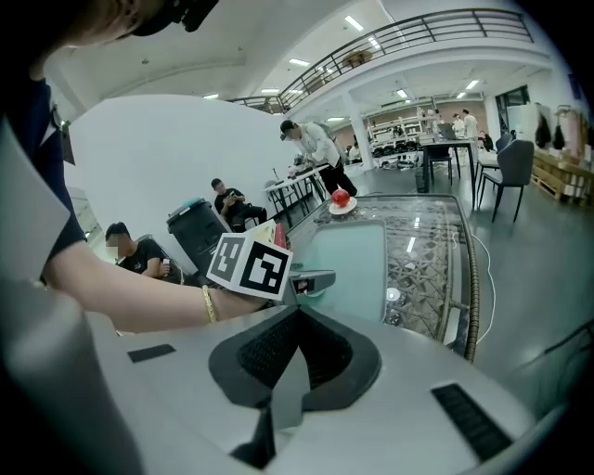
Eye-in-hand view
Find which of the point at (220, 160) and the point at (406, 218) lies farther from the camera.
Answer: The point at (220, 160)
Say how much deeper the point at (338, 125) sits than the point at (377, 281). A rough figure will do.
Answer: 4.1 metres
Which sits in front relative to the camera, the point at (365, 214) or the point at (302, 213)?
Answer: The point at (365, 214)
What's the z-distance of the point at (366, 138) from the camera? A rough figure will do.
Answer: 3.1 metres
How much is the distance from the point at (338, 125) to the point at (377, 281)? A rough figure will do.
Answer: 6.0 metres
